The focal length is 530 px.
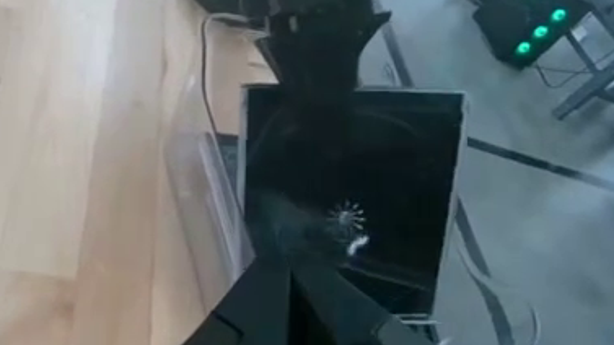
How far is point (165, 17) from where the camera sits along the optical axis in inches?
19.61

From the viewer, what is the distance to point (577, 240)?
239.0 centimetres

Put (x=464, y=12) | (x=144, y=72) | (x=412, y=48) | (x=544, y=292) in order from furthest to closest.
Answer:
(x=464, y=12) > (x=412, y=48) > (x=544, y=292) > (x=144, y=72)

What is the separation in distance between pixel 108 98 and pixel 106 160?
63mm

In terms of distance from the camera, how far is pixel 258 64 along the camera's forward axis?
527 millimetres

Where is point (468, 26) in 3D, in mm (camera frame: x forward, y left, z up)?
(3273, -919, 845)

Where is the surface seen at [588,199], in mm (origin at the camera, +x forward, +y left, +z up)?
(2682, -1308, -131)

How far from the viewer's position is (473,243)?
6.572 ft

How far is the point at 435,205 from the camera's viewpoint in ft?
0.999

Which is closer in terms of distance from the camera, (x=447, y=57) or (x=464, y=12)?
(x=447, y=57)

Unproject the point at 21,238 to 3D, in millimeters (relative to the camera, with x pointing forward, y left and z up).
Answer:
(289, 168, -39)

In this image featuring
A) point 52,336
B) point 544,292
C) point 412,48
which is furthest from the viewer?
point 412,48

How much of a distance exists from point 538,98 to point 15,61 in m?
3.133

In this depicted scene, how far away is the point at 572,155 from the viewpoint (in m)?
2.893

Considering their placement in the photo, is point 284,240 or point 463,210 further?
point 463,210

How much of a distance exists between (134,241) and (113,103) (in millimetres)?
124

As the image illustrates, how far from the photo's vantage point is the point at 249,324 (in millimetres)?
71

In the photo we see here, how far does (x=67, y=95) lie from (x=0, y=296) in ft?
0.557

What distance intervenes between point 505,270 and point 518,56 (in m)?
1.608

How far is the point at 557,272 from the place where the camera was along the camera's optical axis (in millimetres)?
2169

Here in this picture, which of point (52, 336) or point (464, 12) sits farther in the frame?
point (464, 12)

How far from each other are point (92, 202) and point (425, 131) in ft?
0.689

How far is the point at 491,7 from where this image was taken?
329.8 centimetres
